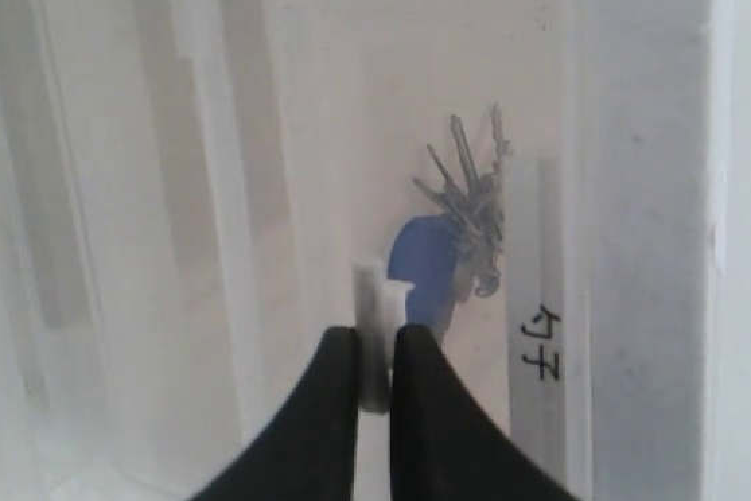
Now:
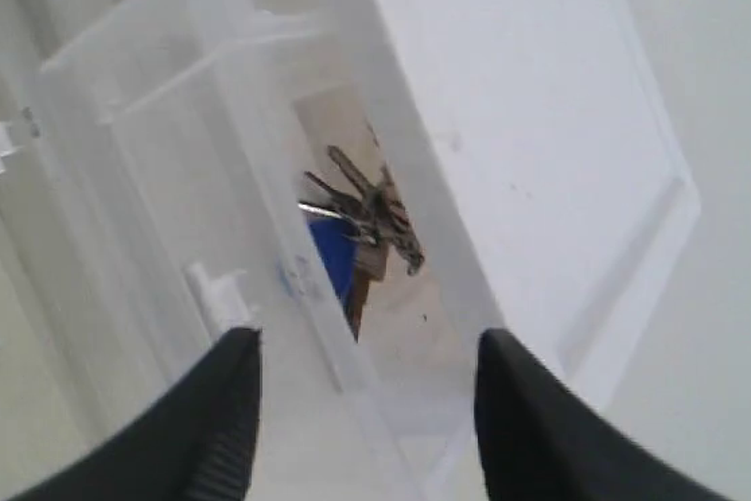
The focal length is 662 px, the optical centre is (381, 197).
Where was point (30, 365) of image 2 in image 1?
out of view
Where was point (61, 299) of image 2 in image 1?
out of view
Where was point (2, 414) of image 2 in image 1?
out of view
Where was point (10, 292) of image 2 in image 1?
out of view
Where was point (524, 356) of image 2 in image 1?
on the gripper
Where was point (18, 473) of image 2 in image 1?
out of view
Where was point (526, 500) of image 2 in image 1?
on the gripper
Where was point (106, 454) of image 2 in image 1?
on the gripper
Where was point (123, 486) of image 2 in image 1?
on the gripper
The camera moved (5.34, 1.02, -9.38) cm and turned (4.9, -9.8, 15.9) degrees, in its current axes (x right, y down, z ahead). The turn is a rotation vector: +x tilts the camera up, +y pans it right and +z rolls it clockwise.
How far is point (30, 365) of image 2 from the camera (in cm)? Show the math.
In image 1: out of view, so can't triangulate
Estimated depth ≈ 30.7 cm
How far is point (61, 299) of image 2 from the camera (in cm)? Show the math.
In image 1: out of view, so can't triangulate
Estimated depth ≈ 32.4 cm
